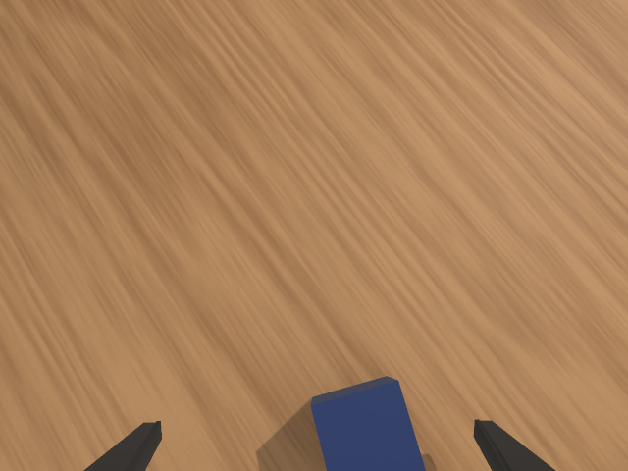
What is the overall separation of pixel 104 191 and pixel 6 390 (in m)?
0.065

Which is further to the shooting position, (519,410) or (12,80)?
(12,80)

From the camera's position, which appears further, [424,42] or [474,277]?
[424,42]

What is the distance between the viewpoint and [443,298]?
0.141 metres

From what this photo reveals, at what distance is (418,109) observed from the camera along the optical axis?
156mm

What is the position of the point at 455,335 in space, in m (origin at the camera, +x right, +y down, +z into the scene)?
(0.042, 0.029, 0.138)

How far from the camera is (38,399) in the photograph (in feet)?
0.446

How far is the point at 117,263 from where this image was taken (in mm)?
145

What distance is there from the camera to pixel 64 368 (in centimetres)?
13.8

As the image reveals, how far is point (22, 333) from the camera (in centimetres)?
14.1

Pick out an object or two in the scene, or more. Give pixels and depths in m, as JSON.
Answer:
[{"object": "block", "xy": [366, 428], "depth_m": 0.112}]

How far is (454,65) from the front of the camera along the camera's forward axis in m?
0.160

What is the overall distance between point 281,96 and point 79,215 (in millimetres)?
76

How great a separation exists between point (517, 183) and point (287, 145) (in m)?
0.075

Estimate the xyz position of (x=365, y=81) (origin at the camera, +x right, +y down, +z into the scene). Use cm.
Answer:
(1.8, -5.2, 15.9)

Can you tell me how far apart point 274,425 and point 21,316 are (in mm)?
84

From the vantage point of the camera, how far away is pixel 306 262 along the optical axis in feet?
0.473
